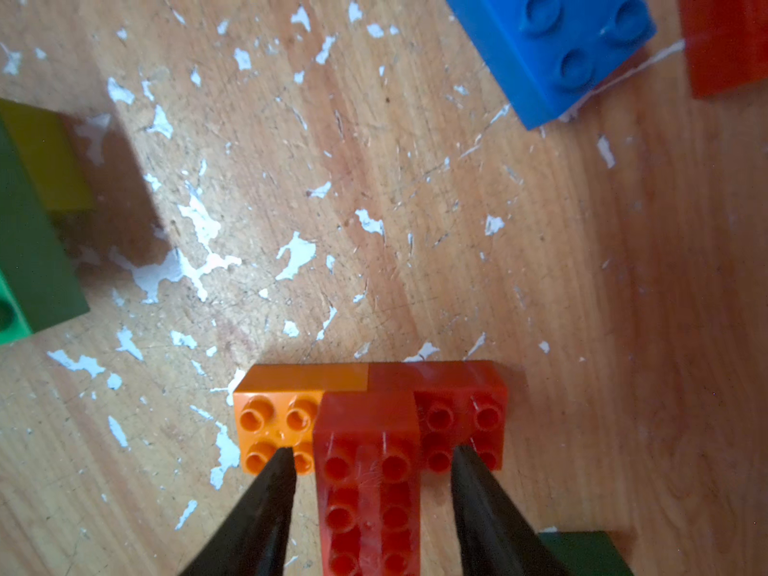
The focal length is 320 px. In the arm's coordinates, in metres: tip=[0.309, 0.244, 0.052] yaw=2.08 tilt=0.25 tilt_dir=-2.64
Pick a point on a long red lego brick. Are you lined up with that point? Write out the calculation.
Long red lego brick: at (367, 479)
Going straight down, the gripper lands at: (377, 465)
Gap right in the picture ≈ -0.003 m
Gap up in the picture ≈ -0.004 m
Picture right, in the arm's axes = (cos(yaw), sin(yaw)) = (cos(2.08), sin(2.08)) = (-0.487, 0.873)
Picture up, in the arm's axes = (-sin(yaw), cos(yaw)) = (-0.873, -0.487)
Move = gap right * picture right + gap up * picture up = -0.003 * (-0.487, 0.873) + (-0.004) * (-0.873, -0.487) = (0.005, -0.001) m
New position = tip + move = (0.309, 0.244) + (0.005, -0.001) = (0.314, 0.243) m
Distance to move = sqrt(0.005^2 + (-0.001)^2) = 0.005 m
Lined up (within 0.02 m)? 0.005 < 0.02, so yes
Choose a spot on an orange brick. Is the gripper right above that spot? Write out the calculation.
Orange brick: at (272, 423)
Going straight down, the gripper lands at: (377, 465)
Gap right in the picture ≈ -0.037 m
Gap up in the picture ≈ -0.001 m
Picture right, in the arm's axes = (cos(yaw), sin(yaw)) = (cos(2.08), sin(2.08)) = (-0.487, 0.873)
Picture up, in the arm's axes = (-sin(yaw), cos(yaw)) = (-0.873, -0.487)
Move = gap right * picture right + gap up * picture up = -0.037 * (-0.487, 0.873) + (-0.001) * (-0.873, -0.487) = (0.019, -0.032) m
New position = tip + move = (0.309, 0.244) + (0.019, -0.032) = (0.328, 0.212) m
Distance to move = sqrt(0.019^2 + (-0.032)^2) = 0.037 m
Lined up (within 0.02 m)? 0.037 >= 0.02, so no
